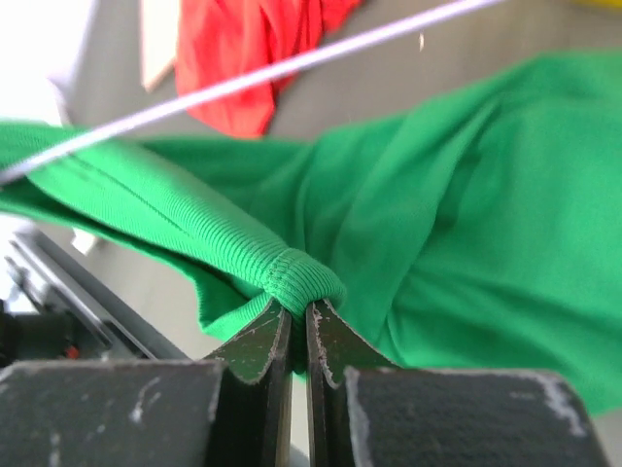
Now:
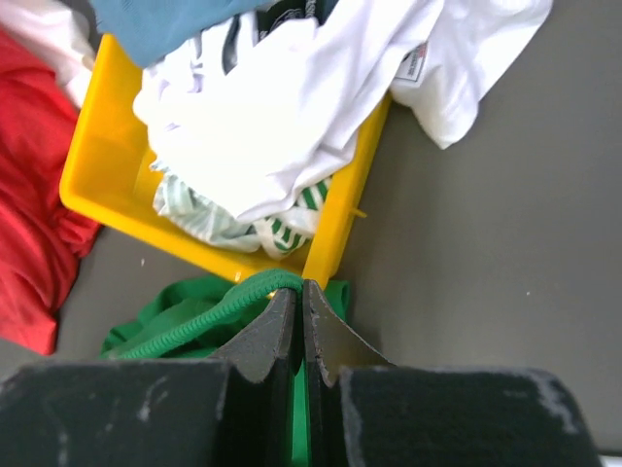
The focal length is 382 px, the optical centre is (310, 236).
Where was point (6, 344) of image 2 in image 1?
[203, 129]
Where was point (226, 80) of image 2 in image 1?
out of view
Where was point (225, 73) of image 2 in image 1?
out of view
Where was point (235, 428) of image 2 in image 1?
on the gripper
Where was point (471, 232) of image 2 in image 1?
out of view
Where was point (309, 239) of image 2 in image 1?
out of view
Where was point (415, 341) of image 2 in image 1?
out of view
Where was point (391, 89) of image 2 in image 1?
out of view
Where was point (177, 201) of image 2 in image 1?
out of view
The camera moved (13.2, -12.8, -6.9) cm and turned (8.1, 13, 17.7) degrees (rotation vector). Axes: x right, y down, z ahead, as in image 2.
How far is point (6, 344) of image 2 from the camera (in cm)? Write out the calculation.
Match in image 1: (203, 129)
Lens distortion: small
Corrected for the turn = (203, 129) rotated by (-8.1, -13, -17.7) degrees = (84, 231)
Shift in y = 231 - 344 = -113 px
Pixels from centre = 231 - 236 = -5 px
Depth = (focal length × move down - pixels from centre × move ahead) / shift = (382 × (-12.8) - (-5) × (-6.9)) / (-113) = (-4889.6 - 34.5) / (-113) = -4924.1 / (-113) = 43.6 cm
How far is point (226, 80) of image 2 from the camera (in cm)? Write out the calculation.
Match in image 1: out of view, so can't triangulate
Depth ≈ 20.5 cm
